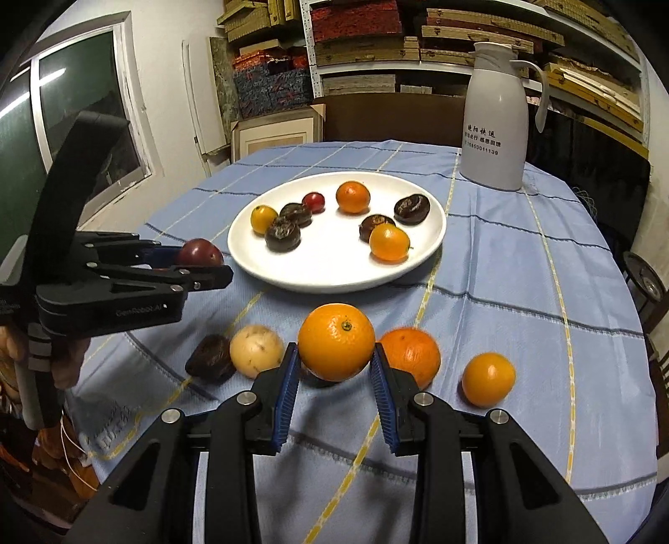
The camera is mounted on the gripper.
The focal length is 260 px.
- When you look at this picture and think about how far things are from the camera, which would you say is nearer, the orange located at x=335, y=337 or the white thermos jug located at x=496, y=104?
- the orange
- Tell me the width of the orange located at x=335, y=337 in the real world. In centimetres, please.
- 3.3 cm
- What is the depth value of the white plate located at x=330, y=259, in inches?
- 10.7 in
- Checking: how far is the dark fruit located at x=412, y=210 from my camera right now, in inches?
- 11.4 in
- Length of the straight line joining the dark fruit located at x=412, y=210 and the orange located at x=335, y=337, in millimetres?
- 237 mm
